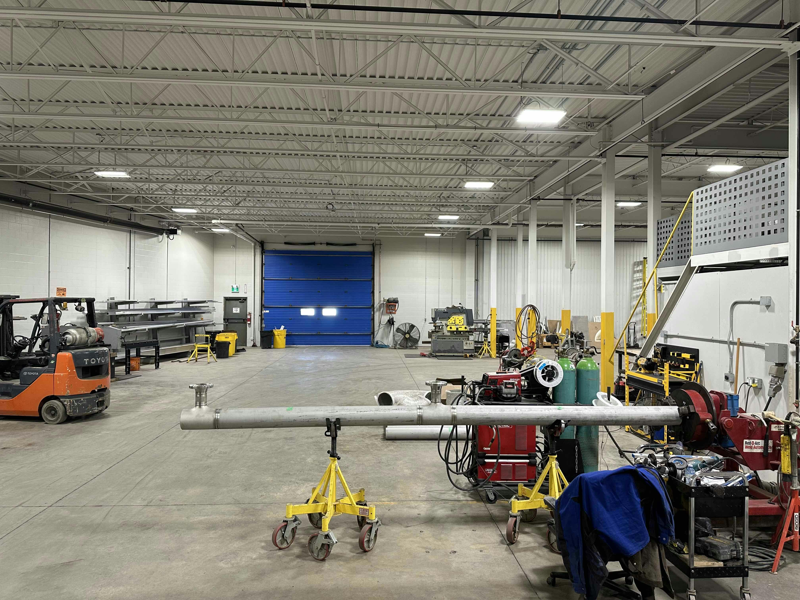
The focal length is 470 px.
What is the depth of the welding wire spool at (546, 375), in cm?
475.8
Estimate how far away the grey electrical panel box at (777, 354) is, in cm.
490.6
